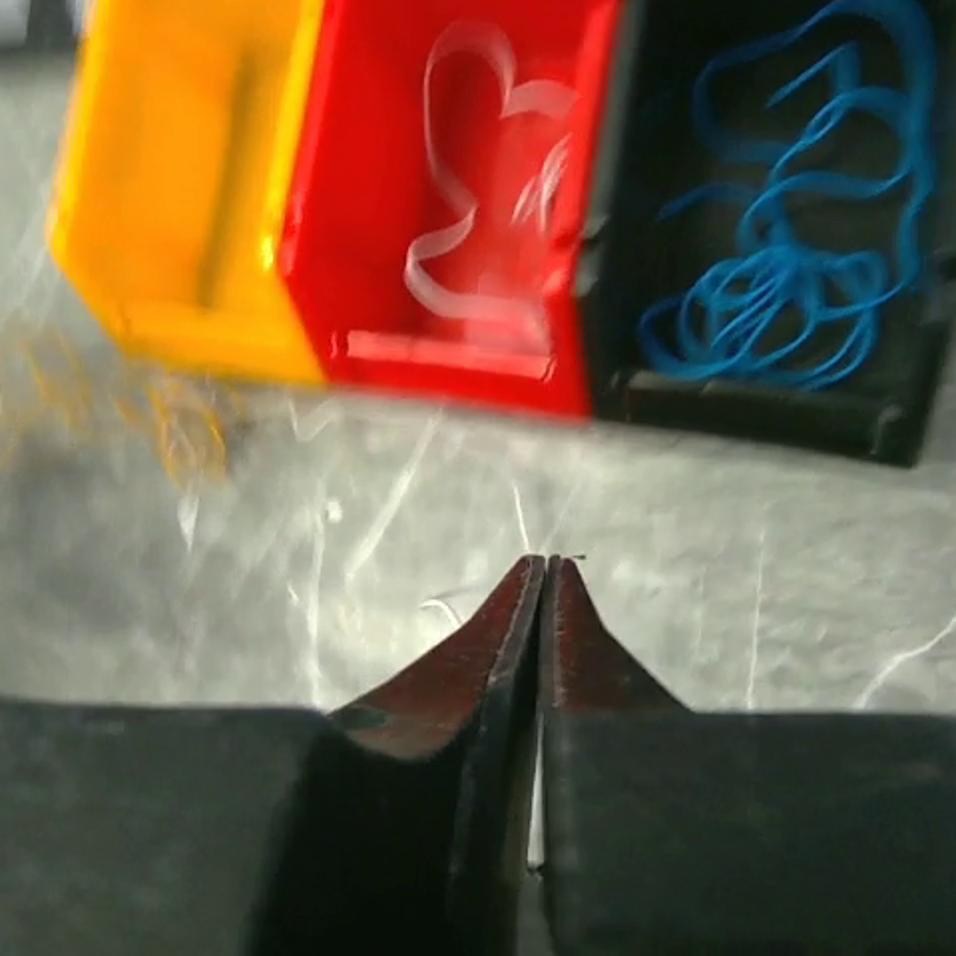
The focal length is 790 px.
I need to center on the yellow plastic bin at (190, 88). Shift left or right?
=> left
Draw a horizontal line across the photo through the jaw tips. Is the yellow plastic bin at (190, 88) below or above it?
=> above
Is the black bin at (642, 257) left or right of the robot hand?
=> right
